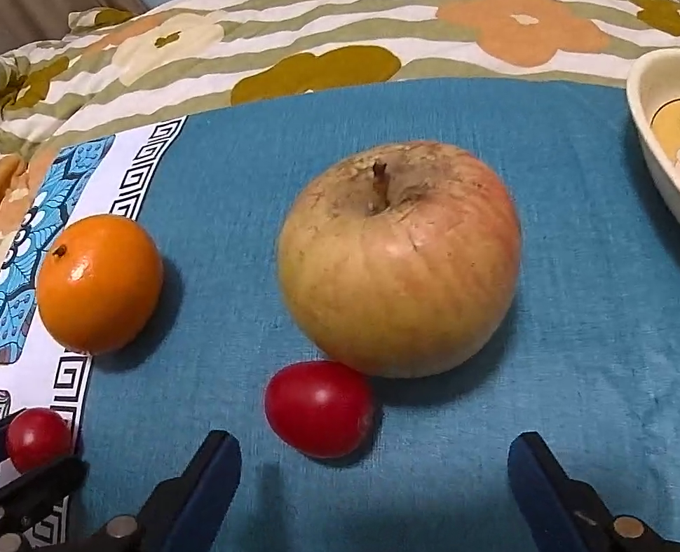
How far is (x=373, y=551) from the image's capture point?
11.4cm

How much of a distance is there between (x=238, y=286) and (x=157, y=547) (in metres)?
0.126

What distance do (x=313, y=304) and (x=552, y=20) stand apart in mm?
759

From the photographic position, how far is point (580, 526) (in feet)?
0.203

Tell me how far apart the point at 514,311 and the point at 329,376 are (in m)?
0.073

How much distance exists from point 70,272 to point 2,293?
0.143 metres

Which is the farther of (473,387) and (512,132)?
(512,132)

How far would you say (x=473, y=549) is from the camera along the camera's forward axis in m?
0.108

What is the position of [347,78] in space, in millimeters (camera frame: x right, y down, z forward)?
(6, -280, 563)

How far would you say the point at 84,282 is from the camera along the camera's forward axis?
0.144 meters

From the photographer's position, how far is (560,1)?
24.37 inches

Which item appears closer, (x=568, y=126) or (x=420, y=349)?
(x=420, y=349)

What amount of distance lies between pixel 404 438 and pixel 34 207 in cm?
30.7

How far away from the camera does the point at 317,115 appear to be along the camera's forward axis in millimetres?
238

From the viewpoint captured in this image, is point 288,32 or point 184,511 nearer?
point 184,511

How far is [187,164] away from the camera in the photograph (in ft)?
0.778

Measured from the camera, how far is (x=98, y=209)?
0.237 meters

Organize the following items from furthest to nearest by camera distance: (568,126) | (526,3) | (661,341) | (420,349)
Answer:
(526,3)
(568,126)
(661,341)
(420,349)

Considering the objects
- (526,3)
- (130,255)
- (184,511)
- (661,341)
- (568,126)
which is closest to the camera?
(184,511)

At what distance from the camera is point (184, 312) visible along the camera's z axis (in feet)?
0.588

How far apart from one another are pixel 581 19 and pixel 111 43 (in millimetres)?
1031

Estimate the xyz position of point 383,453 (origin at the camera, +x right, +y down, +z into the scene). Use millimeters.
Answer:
(14, 58, 131)

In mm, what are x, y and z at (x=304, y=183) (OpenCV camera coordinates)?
(-17, -45, 206)
